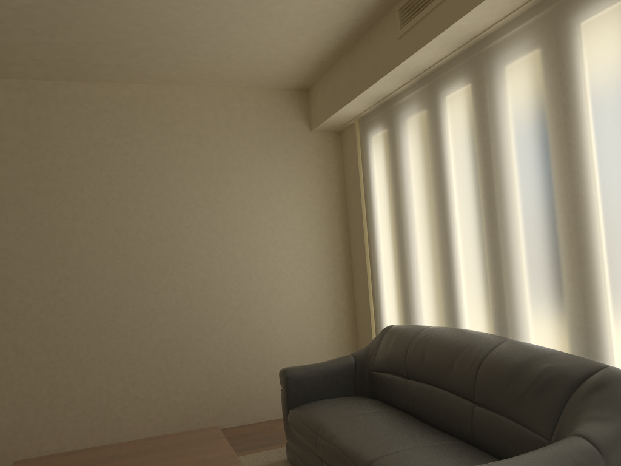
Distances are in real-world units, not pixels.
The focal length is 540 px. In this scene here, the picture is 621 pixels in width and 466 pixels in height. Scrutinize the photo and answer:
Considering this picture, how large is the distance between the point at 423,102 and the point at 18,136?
315cm

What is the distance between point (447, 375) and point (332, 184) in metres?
2.61

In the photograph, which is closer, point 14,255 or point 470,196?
point 470,196

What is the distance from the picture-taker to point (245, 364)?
4.73 metres

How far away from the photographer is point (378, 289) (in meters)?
4.57

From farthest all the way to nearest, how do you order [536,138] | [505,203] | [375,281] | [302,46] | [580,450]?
[375,281], [302,46], [505,203], [536,138], [580,450]

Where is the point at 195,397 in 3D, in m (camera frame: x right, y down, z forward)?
(-0.98, 1.40, 4.57)

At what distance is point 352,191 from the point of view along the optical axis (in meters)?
5.00

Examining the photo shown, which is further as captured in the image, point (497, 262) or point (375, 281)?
point (375, 281)

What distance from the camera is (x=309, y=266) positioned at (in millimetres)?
4995

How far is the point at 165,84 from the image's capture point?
184 inches

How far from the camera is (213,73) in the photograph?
4.49 m

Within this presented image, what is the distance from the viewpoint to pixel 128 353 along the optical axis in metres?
4.42

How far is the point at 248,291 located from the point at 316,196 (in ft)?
3.60

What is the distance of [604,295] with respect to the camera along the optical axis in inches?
95.2

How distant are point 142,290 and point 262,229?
3.82 ft

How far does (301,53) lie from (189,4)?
113cm

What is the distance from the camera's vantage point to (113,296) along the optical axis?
14.5 feet

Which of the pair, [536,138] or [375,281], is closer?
[536,138]

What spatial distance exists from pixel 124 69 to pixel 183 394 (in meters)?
2.70

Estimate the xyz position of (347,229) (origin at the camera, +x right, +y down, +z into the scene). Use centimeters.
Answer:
(35, -4, 515)

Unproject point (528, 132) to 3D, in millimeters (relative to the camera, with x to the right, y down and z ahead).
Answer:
(1138, -524, 2807)

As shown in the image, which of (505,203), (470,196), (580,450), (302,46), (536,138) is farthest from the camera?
(302,46)
